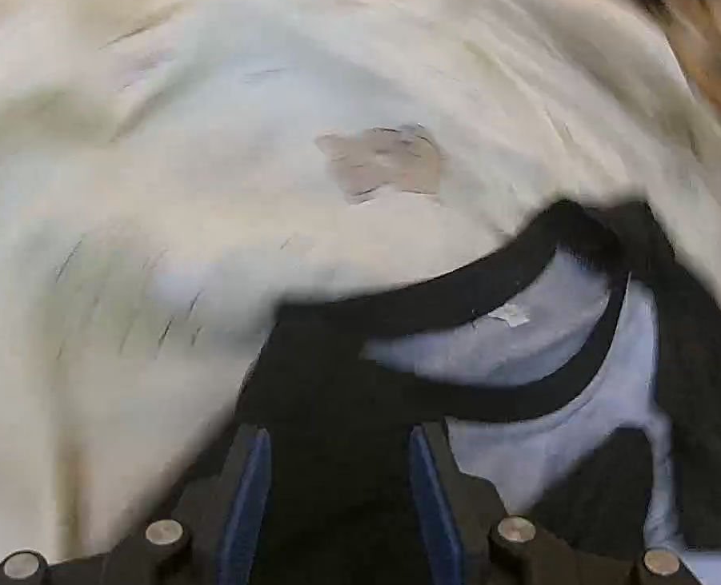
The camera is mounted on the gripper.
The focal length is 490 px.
what is distance of pixel (74,582) to the camera
A rough figure will do.
64 mm

Along the viewing direction, how far away is pixel (501,535)? A rough figure will do.
75 mm

how far away is pixel (450,256) from pixel (476,365)
A rough figure will do.
54 mm

100 mm — is pixel (450,256) closer than that to the camera? Return a boolean.
False

